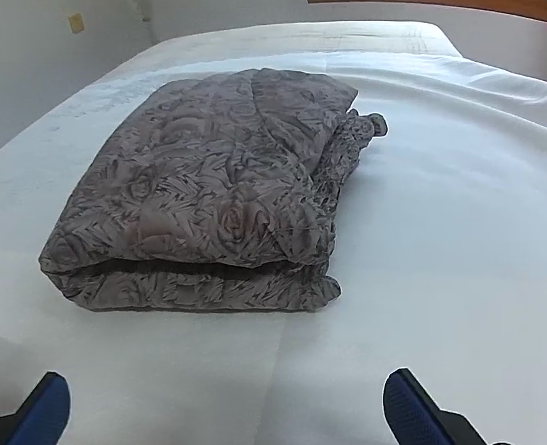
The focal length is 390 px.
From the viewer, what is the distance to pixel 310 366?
18.2 cm

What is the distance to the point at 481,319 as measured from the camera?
196mm

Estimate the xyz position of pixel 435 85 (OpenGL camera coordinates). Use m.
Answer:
(0.234, 0.198, -0.501)

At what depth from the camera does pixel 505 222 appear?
0.862ft

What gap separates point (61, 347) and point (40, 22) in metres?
1.769

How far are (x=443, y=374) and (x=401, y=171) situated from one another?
19.8 centimetres

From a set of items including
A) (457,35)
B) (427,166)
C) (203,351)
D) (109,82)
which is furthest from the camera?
(457,35)

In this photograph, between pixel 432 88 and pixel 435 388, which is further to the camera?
pixel 432 88

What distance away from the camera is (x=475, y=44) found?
1.685m

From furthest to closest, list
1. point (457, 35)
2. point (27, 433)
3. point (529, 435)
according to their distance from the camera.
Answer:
point (457, 35), point (529, 435), point (27, 433)

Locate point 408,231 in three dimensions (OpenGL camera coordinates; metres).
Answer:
(0.095, -0.005, -0.264)

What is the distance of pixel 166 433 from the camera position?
0.156 meters

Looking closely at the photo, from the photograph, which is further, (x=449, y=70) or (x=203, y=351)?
(x=449, y=70)

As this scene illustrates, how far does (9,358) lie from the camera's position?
0.638 feet

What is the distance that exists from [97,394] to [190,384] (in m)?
0.052

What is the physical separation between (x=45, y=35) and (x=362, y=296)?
183.2cm

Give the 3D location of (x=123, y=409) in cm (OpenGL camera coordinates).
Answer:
(-7.2, -9.2, -16.7)

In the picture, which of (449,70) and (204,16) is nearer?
(449,70)

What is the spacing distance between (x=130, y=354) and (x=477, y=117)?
441 mm

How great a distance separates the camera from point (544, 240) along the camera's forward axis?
0.792ft

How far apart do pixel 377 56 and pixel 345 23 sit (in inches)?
18.91

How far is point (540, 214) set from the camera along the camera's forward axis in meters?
0.266

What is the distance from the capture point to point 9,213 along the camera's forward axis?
0.344m
